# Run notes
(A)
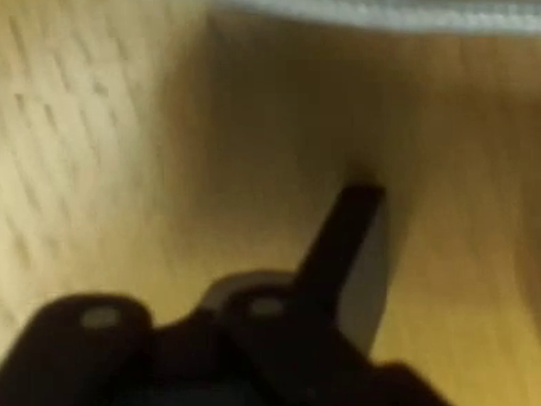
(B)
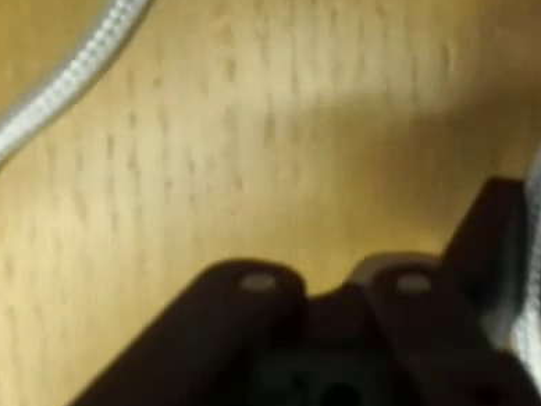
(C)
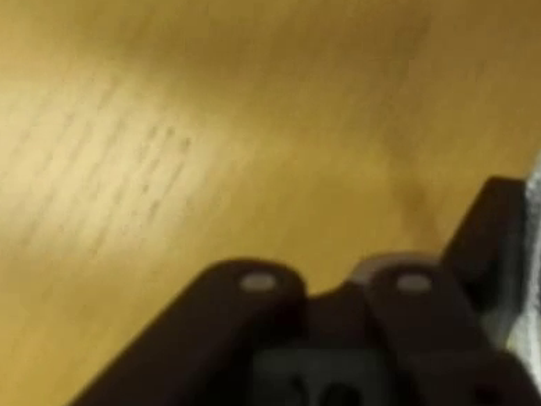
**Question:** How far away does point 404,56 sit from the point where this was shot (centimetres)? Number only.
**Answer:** 21.5

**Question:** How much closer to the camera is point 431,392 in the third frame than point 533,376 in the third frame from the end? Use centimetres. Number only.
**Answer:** 7.3

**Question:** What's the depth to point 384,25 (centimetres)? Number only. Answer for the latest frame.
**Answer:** 21.5

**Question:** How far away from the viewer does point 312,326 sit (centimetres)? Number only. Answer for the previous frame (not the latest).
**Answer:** 12.0

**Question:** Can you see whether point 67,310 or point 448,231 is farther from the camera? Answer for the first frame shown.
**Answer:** point 448,231

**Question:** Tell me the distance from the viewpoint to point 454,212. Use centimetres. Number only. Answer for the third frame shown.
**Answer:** 21.9

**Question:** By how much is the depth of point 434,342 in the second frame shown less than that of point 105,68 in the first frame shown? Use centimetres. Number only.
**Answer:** 4.0

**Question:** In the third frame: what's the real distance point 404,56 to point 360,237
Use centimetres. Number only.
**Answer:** 4.0

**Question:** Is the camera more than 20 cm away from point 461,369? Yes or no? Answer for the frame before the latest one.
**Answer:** no

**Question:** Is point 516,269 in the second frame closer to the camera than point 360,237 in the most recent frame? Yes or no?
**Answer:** yes

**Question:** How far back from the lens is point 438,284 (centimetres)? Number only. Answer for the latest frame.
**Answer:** 12.7

